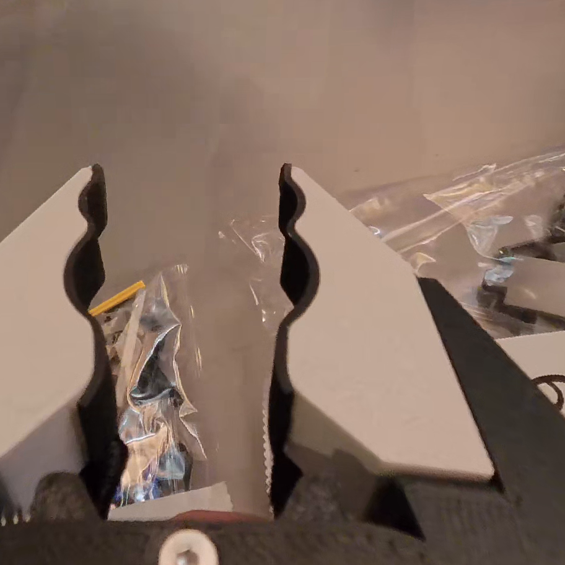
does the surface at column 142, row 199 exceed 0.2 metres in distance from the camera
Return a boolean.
True
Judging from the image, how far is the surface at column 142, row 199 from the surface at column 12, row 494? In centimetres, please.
Roughly 22 centimetres.
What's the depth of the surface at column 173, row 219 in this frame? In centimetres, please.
Roughly 26 centimetres.
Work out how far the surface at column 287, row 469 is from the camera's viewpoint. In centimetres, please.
Roughly 21 centimetres.
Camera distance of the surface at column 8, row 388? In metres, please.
Roughly 0.07 metres.
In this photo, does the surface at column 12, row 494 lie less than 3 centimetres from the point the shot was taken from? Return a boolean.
False
